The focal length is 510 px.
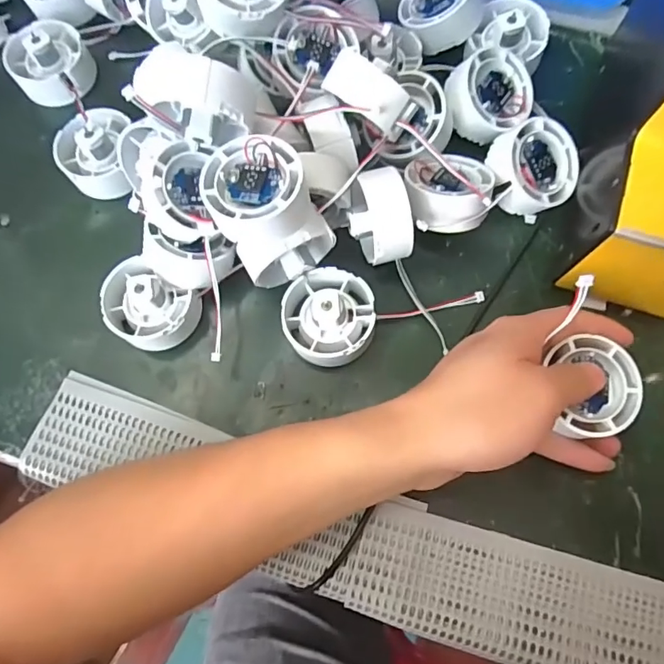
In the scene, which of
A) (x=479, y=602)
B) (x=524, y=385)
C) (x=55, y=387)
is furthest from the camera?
(x=55, y=387)

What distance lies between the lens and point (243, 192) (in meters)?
0.263

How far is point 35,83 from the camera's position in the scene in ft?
1.178

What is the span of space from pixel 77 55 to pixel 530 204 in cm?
33.0

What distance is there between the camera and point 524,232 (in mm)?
331

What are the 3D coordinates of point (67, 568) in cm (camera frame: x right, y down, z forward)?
(-12.0, 10.7, 22.9)

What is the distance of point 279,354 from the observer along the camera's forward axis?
30.7 cm

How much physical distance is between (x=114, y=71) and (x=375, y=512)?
14.28 inches

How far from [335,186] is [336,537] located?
0.197 metres

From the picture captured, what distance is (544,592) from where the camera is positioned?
0.265m

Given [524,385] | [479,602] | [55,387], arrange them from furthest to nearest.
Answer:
[55,387] > [479,602] > [524,385]

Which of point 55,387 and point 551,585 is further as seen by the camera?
point 55,387

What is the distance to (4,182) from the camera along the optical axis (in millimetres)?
356

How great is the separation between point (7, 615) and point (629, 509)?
0.312 m

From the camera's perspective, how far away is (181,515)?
0.225 meters

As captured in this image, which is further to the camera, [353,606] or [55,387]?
[55,387]

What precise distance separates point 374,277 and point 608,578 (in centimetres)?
21.2

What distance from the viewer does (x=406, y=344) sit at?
307 millimetres

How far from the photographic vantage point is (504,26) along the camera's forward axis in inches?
13.47

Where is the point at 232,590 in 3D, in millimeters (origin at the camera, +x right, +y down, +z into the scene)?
(-94, 246, 477)

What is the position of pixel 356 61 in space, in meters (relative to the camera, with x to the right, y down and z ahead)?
(0.013, -0.147, 0.278)

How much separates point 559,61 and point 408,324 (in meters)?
0.230
